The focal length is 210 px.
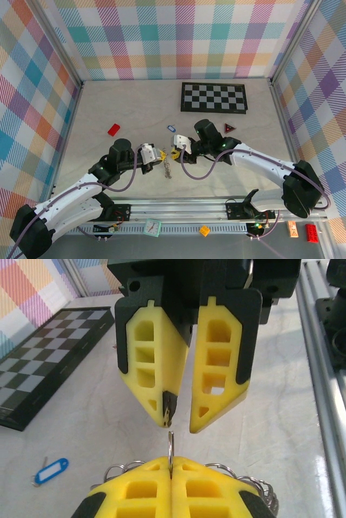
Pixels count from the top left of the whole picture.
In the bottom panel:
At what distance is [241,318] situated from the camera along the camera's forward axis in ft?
0.292

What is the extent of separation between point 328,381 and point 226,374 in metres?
0.293

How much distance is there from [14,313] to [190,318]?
66.7 cm

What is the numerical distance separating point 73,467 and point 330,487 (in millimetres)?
319

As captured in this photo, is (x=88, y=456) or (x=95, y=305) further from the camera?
(x=95, y=305)

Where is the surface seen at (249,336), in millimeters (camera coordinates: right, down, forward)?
(33, -22, 89)

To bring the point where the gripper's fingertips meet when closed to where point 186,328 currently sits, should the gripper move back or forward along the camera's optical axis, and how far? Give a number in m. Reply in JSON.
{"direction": "forward", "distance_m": 0.051}

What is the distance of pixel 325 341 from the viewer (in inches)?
14.00

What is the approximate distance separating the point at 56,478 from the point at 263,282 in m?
0.335

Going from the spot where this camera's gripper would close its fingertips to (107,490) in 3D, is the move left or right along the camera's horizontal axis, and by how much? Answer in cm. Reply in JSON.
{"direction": "left", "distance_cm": 2.0}

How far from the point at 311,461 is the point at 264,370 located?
154 mm

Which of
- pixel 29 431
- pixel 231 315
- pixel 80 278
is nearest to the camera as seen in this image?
pixel 231 315

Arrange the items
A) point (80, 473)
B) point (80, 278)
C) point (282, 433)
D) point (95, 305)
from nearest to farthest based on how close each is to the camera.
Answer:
1. point (282, 433)
2. point (80, 473)
3. point (95, 305)
4. point (80, 278)

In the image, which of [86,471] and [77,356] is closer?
[86,471]

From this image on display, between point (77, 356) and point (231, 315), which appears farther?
point (77, 356)

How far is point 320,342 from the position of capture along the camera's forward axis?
1.167 feet

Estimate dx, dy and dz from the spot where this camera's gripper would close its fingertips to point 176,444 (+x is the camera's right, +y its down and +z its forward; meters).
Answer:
(0.008, 0.041, 0.201)

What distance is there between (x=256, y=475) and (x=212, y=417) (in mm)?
184

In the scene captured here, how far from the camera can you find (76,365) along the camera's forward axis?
469 millimetres

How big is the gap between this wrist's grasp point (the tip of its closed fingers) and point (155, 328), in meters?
0.066

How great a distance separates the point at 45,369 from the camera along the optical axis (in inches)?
16.46

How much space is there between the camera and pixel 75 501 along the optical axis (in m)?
0.270

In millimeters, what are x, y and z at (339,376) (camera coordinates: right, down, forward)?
(248, -18, 308)

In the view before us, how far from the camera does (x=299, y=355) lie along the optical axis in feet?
1.154

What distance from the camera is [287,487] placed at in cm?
22.9

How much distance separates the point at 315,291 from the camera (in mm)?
466

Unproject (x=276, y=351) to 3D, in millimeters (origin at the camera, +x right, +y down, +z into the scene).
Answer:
(187, -66, 368)
